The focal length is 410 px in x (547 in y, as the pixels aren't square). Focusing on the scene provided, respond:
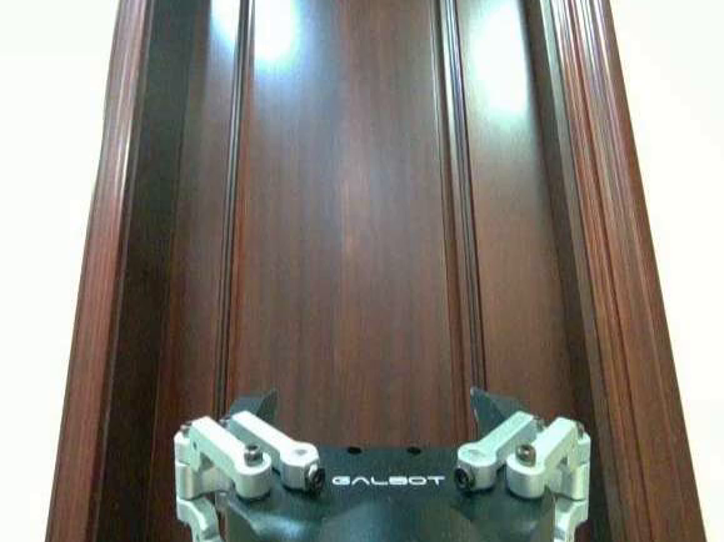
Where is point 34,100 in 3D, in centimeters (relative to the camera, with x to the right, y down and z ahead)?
(-67.6, -26.4, 81.6)

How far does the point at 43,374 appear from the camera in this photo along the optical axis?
657 mm

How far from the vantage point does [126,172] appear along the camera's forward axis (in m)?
0.678

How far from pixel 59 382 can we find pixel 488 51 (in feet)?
2.645

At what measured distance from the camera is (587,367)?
0.468 meters

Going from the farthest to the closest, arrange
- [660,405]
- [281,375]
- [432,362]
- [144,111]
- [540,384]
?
[144,111] → [281,375] → [432,362] → [540,384] → [660,405]

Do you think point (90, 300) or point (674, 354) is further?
point (90, 300)

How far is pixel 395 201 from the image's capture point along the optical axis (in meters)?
0.657

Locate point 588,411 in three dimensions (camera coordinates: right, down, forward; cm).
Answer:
(26.0, 12.1, 47.1)

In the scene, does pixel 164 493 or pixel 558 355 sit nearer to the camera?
pixel 558 355

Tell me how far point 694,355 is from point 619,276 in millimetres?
91

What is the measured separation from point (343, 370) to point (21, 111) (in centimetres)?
78.9

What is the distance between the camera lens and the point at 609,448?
0.429m

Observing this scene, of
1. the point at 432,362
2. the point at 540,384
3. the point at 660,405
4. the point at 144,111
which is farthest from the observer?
the point at 144,111

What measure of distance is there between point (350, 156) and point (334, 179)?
0.040 metres

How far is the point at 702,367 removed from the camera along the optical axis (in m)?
0.420

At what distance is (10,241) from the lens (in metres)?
0.745

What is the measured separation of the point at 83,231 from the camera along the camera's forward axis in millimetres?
706

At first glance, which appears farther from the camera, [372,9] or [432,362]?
[372,9]

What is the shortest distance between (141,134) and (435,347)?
0.579 metres

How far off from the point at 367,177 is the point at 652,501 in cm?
48.5

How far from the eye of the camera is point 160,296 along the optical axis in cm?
72.2

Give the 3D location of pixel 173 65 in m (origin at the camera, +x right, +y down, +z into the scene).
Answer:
(-0.379, -0.310, 0.801)
